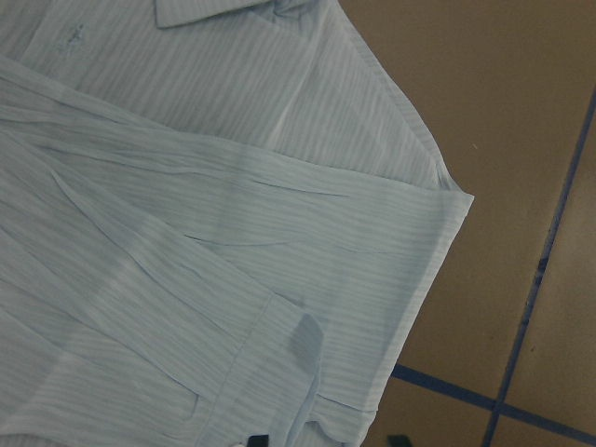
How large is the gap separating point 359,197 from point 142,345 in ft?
0.53

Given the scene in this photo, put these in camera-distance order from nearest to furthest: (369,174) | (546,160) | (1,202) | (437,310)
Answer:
(1,202) < (369,174) < (437,310) < (546,160)

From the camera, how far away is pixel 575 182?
405mm

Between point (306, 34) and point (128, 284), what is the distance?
0.601 feet

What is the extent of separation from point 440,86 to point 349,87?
0.276 ft

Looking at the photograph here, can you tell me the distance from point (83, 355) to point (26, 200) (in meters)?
0.08

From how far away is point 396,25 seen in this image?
12.10 inches

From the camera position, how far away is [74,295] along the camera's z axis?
0.22 meters

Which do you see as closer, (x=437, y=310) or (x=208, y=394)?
(x=208, y=394)

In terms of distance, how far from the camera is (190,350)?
0.799 feet

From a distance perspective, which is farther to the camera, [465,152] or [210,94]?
[465,152]

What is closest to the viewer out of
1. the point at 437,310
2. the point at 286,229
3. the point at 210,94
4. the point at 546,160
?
the point at 210,94

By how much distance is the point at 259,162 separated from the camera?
26.1cm

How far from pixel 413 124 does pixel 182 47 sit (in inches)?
6.61

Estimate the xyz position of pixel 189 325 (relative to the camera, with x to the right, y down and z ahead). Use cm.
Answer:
(-6.1, 5.6, 24.4)

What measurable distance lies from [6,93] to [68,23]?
0.152ft

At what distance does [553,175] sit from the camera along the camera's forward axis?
1.283ft

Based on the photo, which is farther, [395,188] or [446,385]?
[446,385]

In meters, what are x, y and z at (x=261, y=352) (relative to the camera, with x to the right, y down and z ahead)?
(-0.023, 0.077, 0.263)

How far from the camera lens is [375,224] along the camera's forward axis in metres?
0.30

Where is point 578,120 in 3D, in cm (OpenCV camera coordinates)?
(26.4, -9.9, 40.6)

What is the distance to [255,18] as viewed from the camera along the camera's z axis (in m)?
0.26

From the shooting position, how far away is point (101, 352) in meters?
0.22
